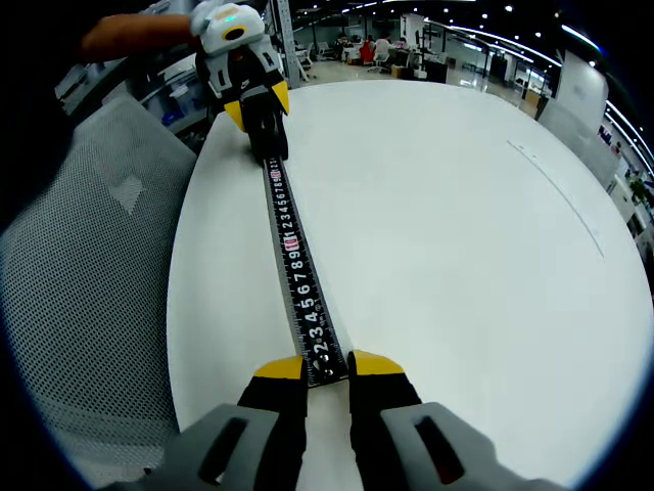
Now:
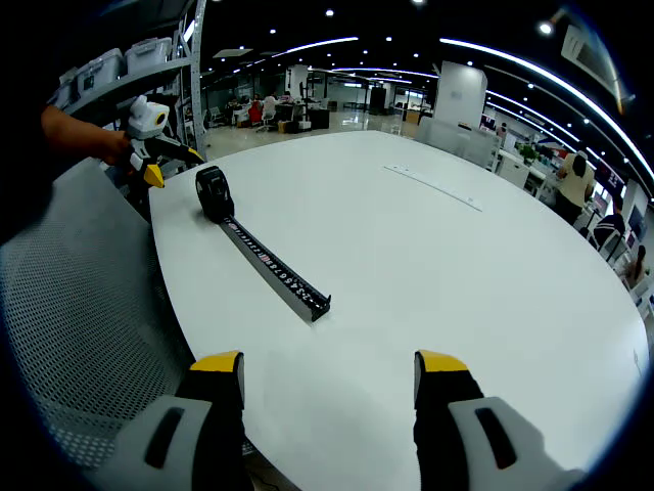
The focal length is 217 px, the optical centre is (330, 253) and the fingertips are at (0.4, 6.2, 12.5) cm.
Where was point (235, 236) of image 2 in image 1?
[270, 191]
